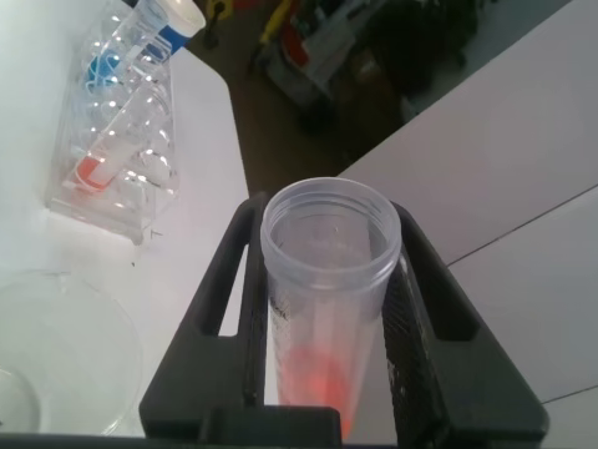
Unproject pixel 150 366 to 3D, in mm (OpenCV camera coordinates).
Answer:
(-116, 110, 310)

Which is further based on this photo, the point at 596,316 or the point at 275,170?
the point at 275,170

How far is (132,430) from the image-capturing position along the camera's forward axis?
0.274 m

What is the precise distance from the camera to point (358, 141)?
3.892 meters

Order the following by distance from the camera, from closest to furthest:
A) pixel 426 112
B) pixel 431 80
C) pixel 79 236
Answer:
pixel 79 236 < pixel 426 112 < pixel 431 80

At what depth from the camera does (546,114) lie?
1.017 metres

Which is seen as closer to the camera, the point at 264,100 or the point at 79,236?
the point at 79,236

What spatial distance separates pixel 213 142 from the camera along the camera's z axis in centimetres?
58.0

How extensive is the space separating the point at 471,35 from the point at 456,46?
0.503ft

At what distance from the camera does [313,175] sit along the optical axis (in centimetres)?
313.1

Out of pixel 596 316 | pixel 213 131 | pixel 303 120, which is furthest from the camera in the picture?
pixel 303 120

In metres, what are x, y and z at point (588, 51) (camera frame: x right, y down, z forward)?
(0.681, -0.406, 0.967)

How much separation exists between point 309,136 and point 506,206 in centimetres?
263.0

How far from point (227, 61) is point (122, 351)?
10.567 ft

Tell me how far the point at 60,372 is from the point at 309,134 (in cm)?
351.3

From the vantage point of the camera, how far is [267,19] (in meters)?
3.412

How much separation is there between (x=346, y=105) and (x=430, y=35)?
110.9cm

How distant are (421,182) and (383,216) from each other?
1110mm

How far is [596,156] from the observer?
98.9 centimetres

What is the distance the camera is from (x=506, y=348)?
99.9 cm

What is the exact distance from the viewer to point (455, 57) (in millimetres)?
3935

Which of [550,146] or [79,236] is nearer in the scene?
[79,236]

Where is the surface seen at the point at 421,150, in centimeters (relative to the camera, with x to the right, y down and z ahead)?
(34.5, -20.9, 115.1)
